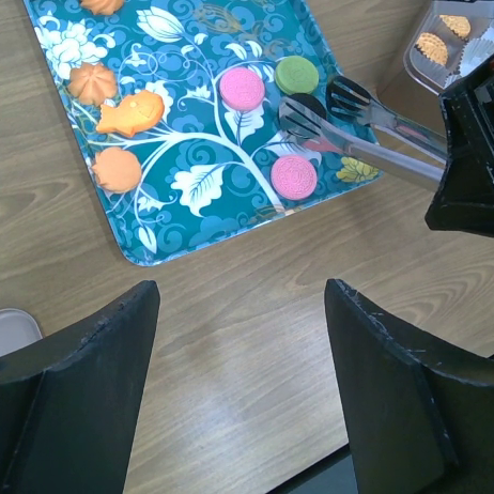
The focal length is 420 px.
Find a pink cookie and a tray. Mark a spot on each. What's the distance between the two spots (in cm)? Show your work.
Pink cookie: pixel (243, 90), depth ≈ 40.1 cm
Tray: pixel (179, 33), depth ≈ 40.6 cm
Offset in the image plane ≈ 8.5 cm
Depth offset = 40.6 − 40.1 = 0.5 cm
Total distance = √(offset in the image plane² + depth offset²) = √(8.5² + 0.5²) = 8.5 cm
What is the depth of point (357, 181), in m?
0.407
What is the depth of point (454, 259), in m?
0.415
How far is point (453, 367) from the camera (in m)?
0.073
